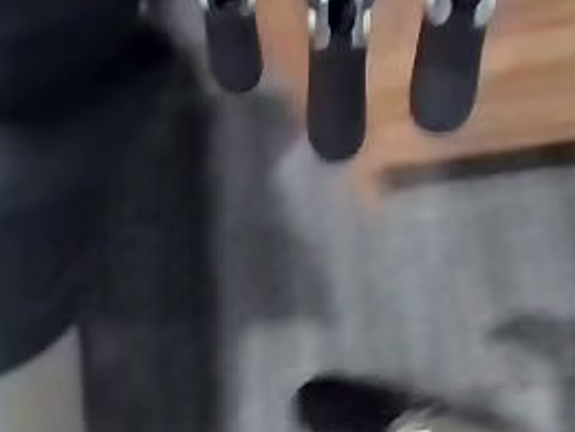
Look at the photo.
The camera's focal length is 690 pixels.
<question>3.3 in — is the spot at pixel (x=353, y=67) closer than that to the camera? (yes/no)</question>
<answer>no</answer>
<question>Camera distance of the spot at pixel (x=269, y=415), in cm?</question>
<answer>88.6 cm</answer>
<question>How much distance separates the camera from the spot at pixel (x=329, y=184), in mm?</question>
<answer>1003 mm</answer>
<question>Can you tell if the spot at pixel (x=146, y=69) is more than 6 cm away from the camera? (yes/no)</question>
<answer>yes</answer>
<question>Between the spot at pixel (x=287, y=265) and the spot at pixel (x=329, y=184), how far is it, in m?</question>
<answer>0.134 m</answer>
